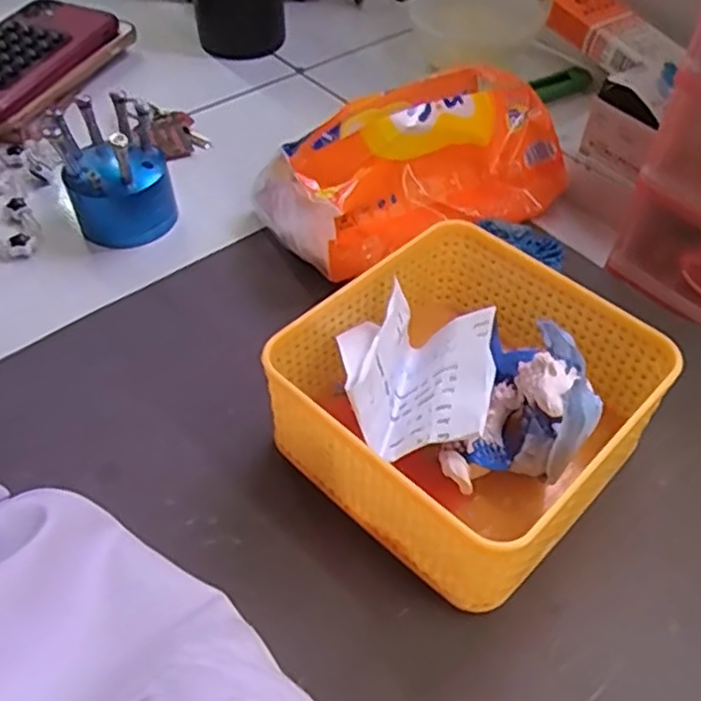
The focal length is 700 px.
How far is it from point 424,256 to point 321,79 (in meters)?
0.303

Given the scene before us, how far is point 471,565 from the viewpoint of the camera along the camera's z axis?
0.801 ft

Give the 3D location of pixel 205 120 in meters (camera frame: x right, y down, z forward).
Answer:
(-0.106, -0.169, 0.528)

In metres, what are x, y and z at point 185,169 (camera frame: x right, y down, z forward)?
(-0.112, -0.123, 0.488)

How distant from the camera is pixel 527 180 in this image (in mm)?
430

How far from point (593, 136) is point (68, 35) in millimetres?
391

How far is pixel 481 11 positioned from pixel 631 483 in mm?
464

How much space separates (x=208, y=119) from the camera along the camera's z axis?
53.2cm

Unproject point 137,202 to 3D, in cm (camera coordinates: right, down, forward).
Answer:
(-12.1, -8.4, 40.9)

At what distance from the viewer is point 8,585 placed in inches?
8.84

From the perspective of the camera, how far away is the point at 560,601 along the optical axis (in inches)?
10.86

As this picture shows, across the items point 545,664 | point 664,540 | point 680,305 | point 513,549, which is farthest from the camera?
point 680,305

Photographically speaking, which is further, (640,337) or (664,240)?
(664,240)

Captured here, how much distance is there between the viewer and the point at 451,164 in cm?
40.6

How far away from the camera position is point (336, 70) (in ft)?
1.943

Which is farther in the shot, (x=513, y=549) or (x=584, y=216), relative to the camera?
(x=584, y=216)

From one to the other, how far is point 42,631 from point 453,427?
0.536 ft

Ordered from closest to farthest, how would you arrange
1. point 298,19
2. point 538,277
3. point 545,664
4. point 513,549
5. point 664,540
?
point 513,549 → point 545,664 → point 664,540 → point 538,277 → point 298,19

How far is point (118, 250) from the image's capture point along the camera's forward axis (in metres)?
0.427

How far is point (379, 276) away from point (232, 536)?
133 mm

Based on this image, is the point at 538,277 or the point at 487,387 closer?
the point at 487,387

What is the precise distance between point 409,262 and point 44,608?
20.9 centimetres

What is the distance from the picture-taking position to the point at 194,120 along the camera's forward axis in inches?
20.45
